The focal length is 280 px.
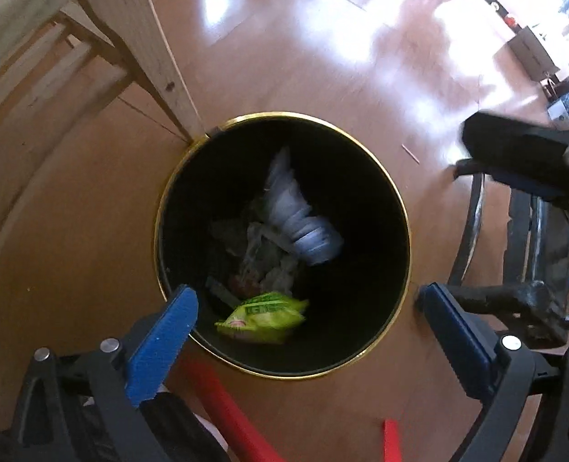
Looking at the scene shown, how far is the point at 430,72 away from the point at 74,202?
44.69 inches

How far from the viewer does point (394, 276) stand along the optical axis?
309 millimetres

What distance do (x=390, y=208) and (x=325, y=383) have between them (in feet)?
1.28

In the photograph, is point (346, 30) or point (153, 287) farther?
point (346, 30)

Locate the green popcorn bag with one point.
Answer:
(263,312)

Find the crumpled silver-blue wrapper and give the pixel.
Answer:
[299,221]

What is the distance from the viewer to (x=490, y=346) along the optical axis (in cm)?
6.7

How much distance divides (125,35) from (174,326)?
24.3cm

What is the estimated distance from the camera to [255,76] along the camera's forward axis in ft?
1.93

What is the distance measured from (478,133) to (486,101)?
126.4cm

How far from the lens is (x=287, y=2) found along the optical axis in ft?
2.22

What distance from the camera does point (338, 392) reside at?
0.51 metres

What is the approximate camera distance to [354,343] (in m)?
0.28

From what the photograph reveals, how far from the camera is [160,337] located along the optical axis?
3.39 inches

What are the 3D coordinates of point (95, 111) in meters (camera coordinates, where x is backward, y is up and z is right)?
(-0.263, 0.138, -0.236)

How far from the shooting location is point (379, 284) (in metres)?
0.33

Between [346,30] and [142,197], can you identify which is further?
[346,30]

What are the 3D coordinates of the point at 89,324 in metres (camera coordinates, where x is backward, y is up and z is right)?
(-0.391, -0.175, -0.351)

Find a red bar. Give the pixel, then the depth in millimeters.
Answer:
[247, 439], 313 millimeters

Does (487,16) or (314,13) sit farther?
(487,16)
